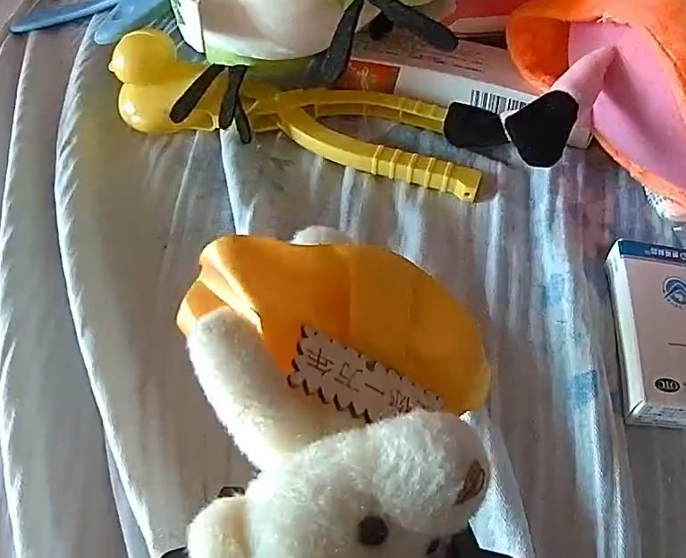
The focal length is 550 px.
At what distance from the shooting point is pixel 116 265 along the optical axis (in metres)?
0.211

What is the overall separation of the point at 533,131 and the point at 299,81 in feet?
0.453

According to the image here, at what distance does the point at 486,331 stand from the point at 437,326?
7.2 cm

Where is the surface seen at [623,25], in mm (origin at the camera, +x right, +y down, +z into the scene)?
(104, -100, 173)

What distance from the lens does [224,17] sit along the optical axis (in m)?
0.200

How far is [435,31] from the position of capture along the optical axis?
0.178 meters

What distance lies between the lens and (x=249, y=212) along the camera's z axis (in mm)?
223

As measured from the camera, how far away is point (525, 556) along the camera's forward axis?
0.449 ft

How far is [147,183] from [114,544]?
16.3cm

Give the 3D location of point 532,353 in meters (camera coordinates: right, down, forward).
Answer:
(0.067, 0.025, 0.186)

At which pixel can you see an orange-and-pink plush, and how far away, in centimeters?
(676,72), 16.2 centimeters

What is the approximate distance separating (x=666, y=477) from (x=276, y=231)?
0.173 m

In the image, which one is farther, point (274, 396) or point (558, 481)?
point (558, 481)

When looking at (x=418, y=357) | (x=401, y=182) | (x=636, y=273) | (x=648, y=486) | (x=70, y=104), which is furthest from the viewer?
(x=70, y=104)

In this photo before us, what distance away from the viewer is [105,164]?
0.251 m

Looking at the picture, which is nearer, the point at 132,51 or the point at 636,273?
the point at 636,273

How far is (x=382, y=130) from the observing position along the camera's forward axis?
0.855ft

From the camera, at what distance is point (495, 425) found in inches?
6.63
